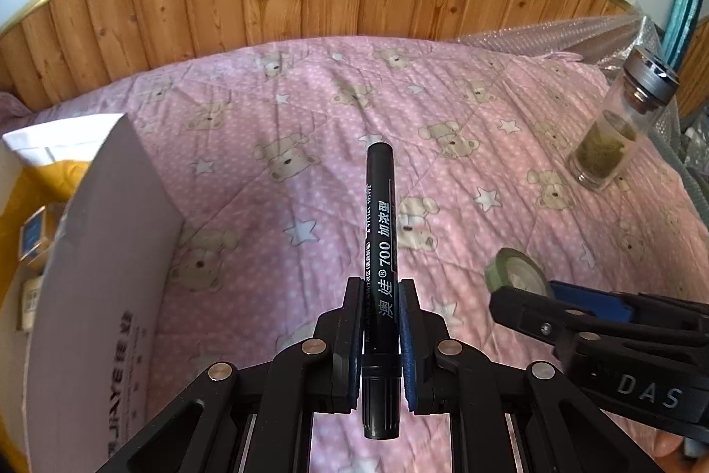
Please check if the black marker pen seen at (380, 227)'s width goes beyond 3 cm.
no
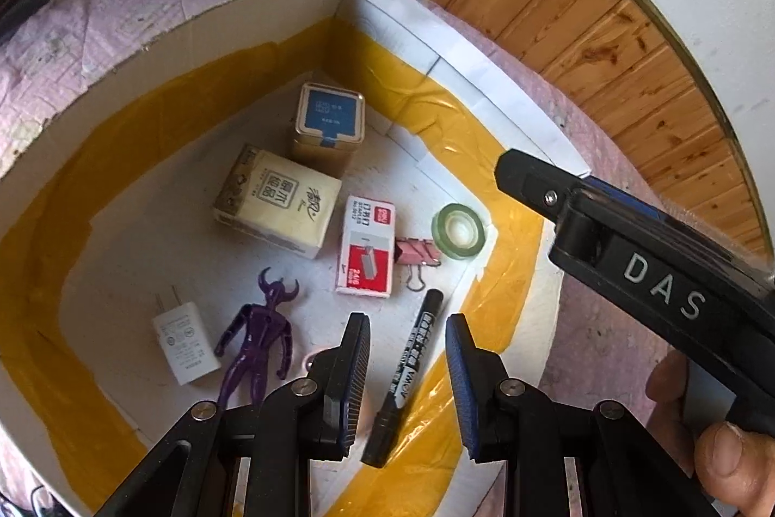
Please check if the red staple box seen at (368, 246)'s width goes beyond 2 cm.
yes
